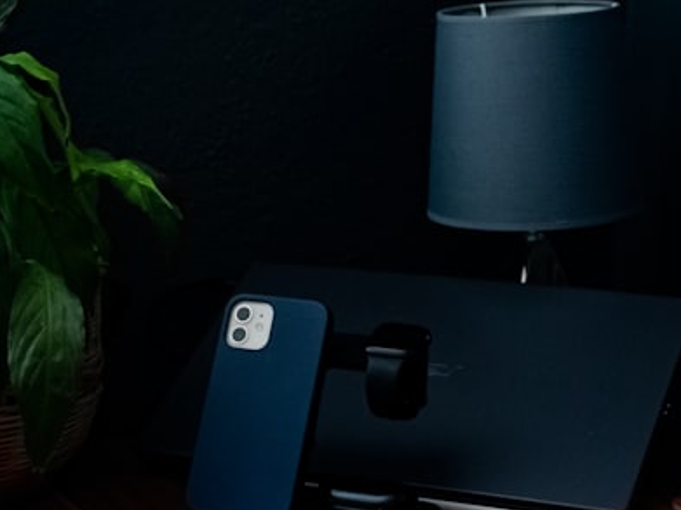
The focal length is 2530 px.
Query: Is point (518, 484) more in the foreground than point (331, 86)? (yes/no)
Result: yes
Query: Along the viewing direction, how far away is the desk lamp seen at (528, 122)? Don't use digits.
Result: one hundred seventy-five centimetres
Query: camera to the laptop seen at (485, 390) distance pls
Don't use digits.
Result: one hundred seventy-two centimetres
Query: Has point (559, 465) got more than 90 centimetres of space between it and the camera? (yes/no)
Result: yes
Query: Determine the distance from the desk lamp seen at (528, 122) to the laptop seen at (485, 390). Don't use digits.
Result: nineteen centimetres
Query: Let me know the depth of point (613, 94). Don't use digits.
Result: one hundred seventy-six centimetres
